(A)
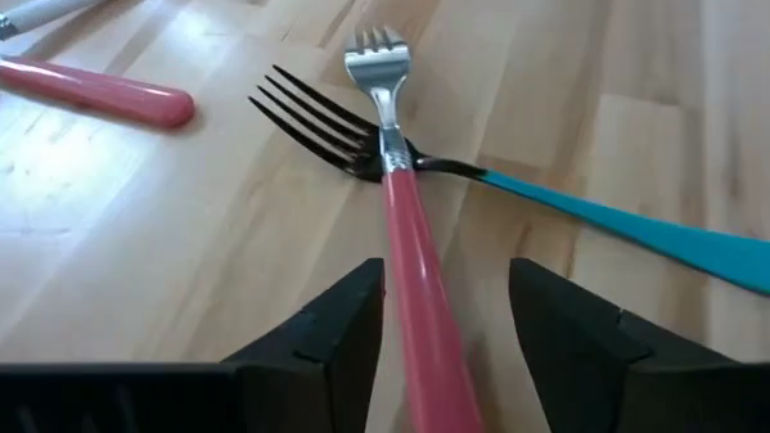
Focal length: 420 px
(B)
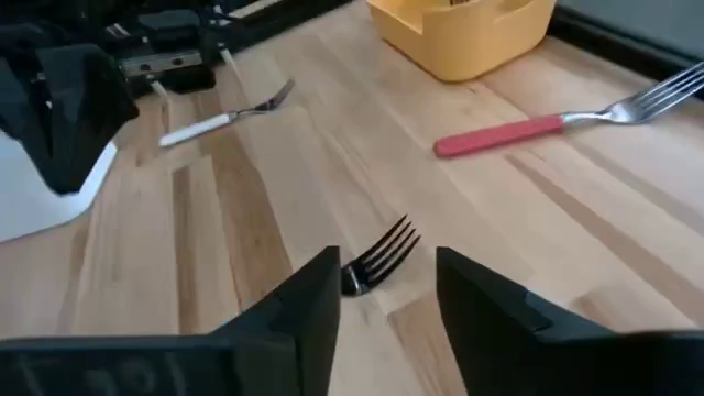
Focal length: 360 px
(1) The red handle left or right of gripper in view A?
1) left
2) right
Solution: 1)
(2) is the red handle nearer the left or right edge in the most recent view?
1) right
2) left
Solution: 1)
